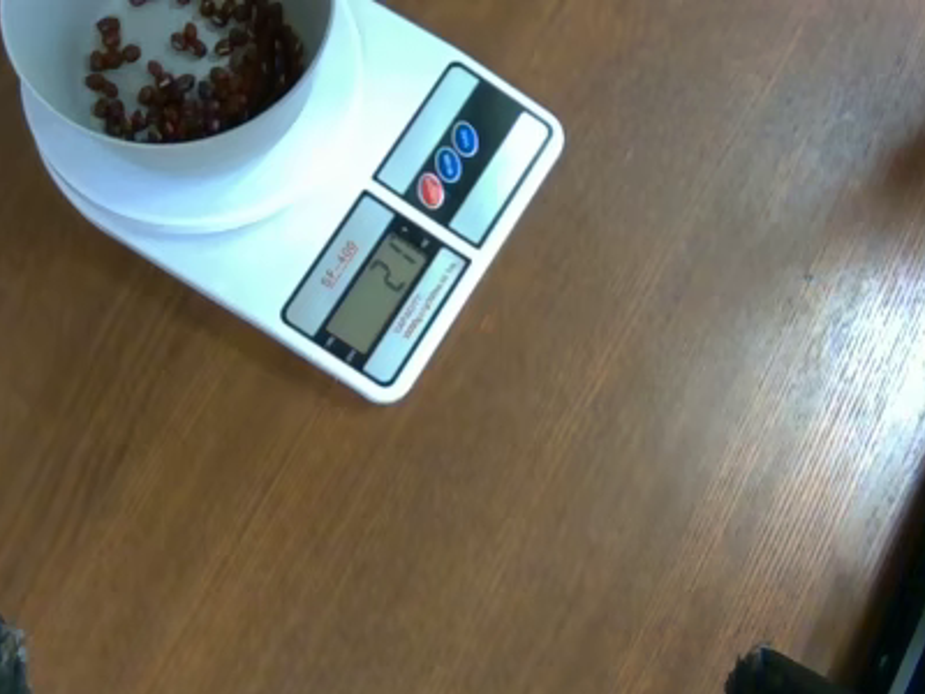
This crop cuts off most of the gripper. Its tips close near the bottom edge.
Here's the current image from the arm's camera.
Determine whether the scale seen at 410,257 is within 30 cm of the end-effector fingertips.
yes
